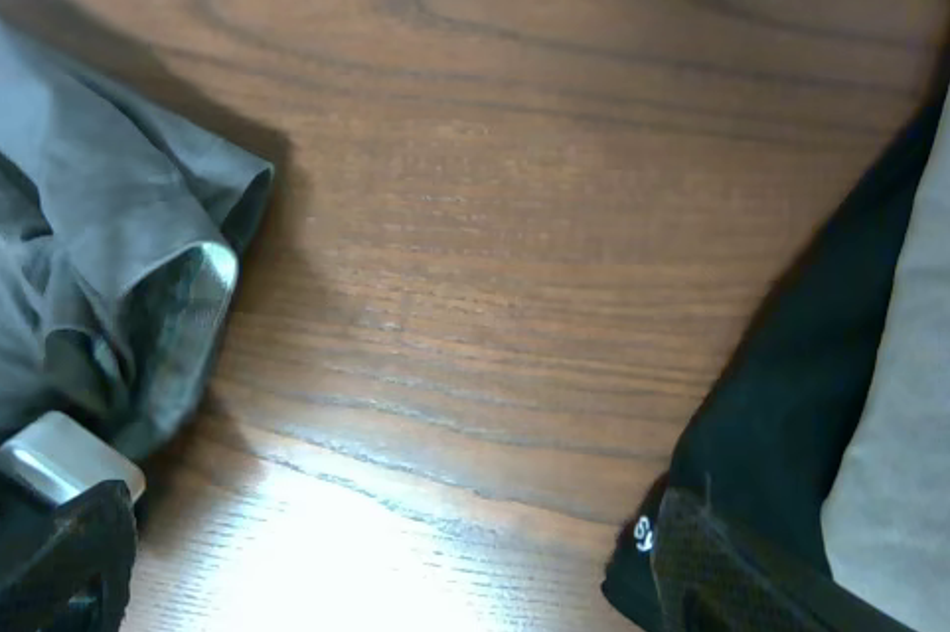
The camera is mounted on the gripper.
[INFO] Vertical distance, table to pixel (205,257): 1.6 inches
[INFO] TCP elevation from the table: 8.0 inches
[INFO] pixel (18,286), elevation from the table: 1.0 inches
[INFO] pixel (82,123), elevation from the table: 1.7 inches
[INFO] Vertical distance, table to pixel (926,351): 1.4 inches
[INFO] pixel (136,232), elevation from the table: 2.2 inches
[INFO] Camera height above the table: 11.7 inches
